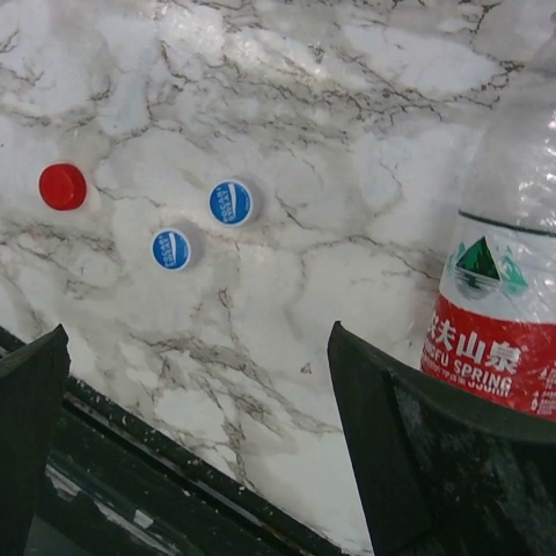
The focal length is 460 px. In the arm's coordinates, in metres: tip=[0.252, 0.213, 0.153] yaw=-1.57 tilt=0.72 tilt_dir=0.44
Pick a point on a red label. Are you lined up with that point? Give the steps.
Red label: at (520, 365)
Where the gripper would land, going straight down: (286, 261)
Offset right in the image ≈ 0.114 m
Offset up in the image ≈ -0.026 m
Image right, in the arm's axes = (cos(yaw), sin(yaw)) = (cos(-1.57), sin(-1.57)) = (0.001, -1.000)
Image up, in the arm's axes = (-sin(yaw), cos(yaw)) = (1.000, 0.001)
Move = offset right * image right + offset up * image up = 0.114 * (0.001, -1.000) + (-0.026) * (1.000, 0.001) = (-0.026, -0.114) m
Target = tip + move = (0.252, 0.213) + (-0.026, -0.114) = (0.226, 0.099) m
Distance to move = sqrt((-0.026)^2 + (-0.114)^2) = 0.117 m
Lined up (within 0.02 m)? 0.117 >= 0.02, so no
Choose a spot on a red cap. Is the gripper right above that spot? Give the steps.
Red cap: at (63, 185)
Where the gripper would land, going straight down: (286, 261)
Offset right in the image ≈ -0.149 m
Offset up in the image ≈ 0.047 m
Image right, in the arm's axes = (cos(yaw), sin(yaw)) = (cos(-1.57), sin(-1.57)) = (0.001, -1.000)
Image up, in the arm's axes = (-sin(yaw), cos(yaw)) = (1.000, 0.001)
Move = offset right * image right + offset up * image up = -0.149 * (0.001, -1.000) + 0.047 * (1.000, 0.001) = (0.047, 0.149) m
Target = tip + move = (0.252, 0.213) + (0.047, 0.149) = (0.299, 0.362) m
Distance to move = sqrt(0.047^2 + 0.149^2) = 0.156 m
Lined up (within 0.02 m)? 0.156 >= 0.02, so no
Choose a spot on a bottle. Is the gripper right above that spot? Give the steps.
Bottle: at (505, 336)
Where the gripper would land, going straight down: (286, 261)
Offset right in the image ≈ 0.107 m
Offset up in the image ≈ -0.014 m
Image right, in the arm's axes = (cos(yaw), sin(yaw)) = (cos(-1.57), sin(-1.57)) = (0.001, -1.000)
Image up, in the arm's axes = (-sin(yaw), cos(yaw)) = (1.000, 0.001)
Move = offset right * image right + offset up * image up = 0.107 * (0.001, -1.000) + (-0.014) * (1.000, 0.001) = (-0.014, -0.107) m
Target = tip + move = (0.252, 0.213) + (-0.014, -0.107) = (0.238, 0.106) m
Distance to move = sqrt((-0.014)^2 + (-0.107)^2) = 0.108 m
Lined up (within 0.02 m)? 0.108 >= 0.02, so no
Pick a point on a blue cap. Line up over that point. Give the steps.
Blue cap: at (170, 243)
Where the gripper would land, going straight down: (286, 261)
Offset right in the image ≈ -0.069 m
Offset up in the image ≈ 0.011 m
Image right, in the arm's axes = (cos(yaw), sin(yaw)) = (cos(-1.57), sin(-1.57)) = (0.001, -1.000)
Image up, in the arm's axes = (-sin(yaw), cos(yaw)) = (1.000, 0.001)
Move = offset right * image right + offset up * image up = -0.069 * (0.001, -1.000) + 0.011 * (1.000, 0.001) = (0.011, 0.069) m
Target = tip + move = (0.252, 0.213) + (0.011, 0.069) = (0.263, 0.282) m
Distance to move = sqrt(0.011^2 + 0.069^2) = 0.070 m
Already lined up (within 0.02 m)? 0.070 >= 0.02, so no
